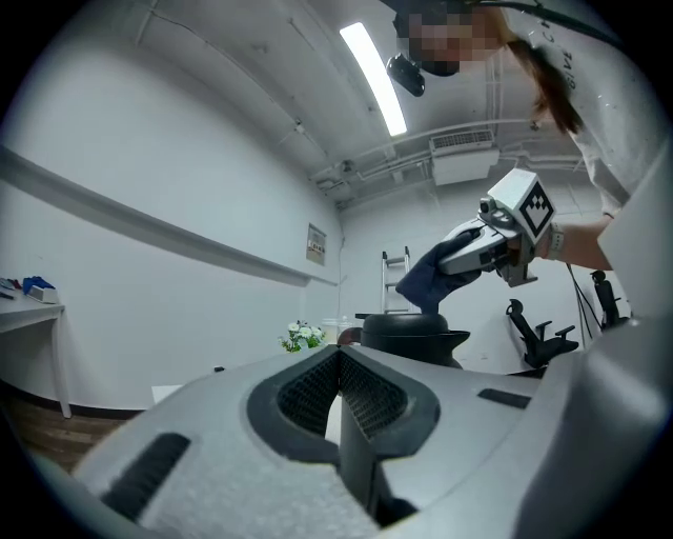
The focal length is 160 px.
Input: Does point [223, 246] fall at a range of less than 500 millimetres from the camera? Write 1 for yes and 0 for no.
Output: 0
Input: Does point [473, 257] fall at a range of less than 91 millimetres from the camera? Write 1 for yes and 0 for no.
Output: 0
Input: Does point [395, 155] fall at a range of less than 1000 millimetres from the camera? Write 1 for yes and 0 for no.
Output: 0
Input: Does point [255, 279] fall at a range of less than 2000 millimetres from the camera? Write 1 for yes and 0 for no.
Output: 1
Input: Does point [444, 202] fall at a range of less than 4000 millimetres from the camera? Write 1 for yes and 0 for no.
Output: 1
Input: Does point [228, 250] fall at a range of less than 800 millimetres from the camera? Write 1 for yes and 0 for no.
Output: 0
